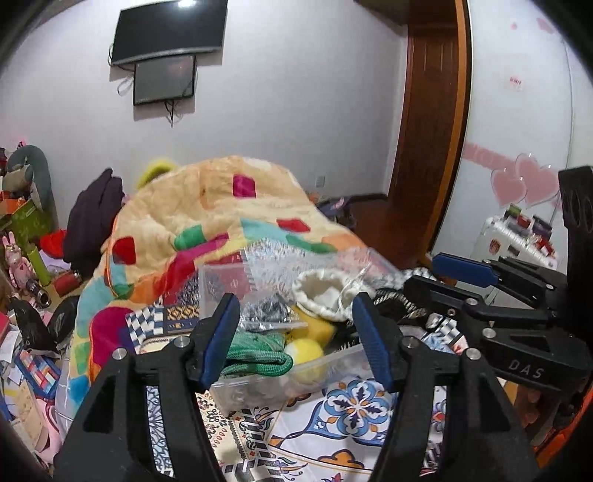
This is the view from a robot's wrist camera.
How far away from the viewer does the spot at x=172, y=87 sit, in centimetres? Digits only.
98.0
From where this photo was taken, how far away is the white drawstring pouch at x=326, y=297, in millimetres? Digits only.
252
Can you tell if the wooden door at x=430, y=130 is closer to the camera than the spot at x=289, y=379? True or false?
False
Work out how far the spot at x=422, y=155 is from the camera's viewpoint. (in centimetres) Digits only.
177.8
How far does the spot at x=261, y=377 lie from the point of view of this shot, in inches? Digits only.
5.7
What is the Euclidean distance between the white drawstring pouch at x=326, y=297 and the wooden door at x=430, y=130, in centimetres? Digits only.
207.2
